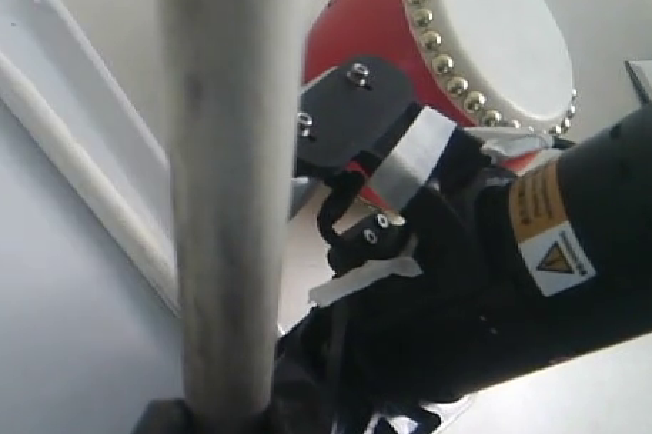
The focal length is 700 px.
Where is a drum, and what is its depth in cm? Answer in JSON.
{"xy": [461, 22], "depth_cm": 32.3}
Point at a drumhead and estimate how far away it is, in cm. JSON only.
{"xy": [495, 50], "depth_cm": 33.1}
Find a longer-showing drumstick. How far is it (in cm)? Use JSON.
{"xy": [147, 247], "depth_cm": 32.2}
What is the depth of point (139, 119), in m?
0.335
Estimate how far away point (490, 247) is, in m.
0.200
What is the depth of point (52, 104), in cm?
32.2
